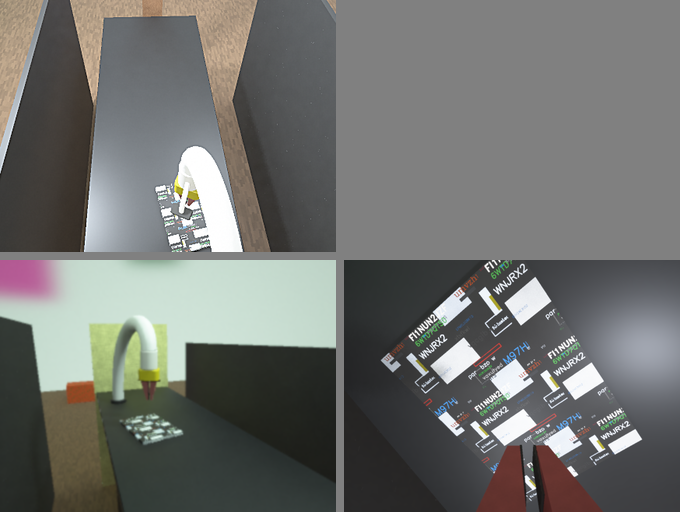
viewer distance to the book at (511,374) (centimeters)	20.7
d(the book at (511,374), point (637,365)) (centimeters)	13.4
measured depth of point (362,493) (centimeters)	51.9
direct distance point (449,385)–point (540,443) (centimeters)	12.2
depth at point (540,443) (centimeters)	23.4
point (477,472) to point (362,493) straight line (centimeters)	45.5
